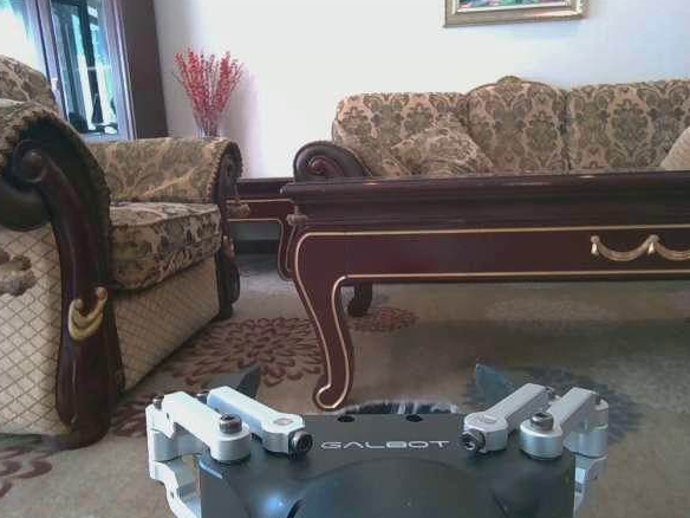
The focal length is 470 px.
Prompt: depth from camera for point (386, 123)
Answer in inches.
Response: Somewhere near 104.0 in.

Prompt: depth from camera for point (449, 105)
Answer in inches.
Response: Somewhere near 103.0 in.

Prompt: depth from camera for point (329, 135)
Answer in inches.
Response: Somewhere near 115.5 in.

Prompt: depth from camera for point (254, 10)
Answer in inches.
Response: Somewhere near 114.7 in.

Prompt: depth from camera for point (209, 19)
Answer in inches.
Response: Somewhere near 116.2 in.

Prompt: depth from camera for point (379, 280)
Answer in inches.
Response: Somewhere near 39.2 in.

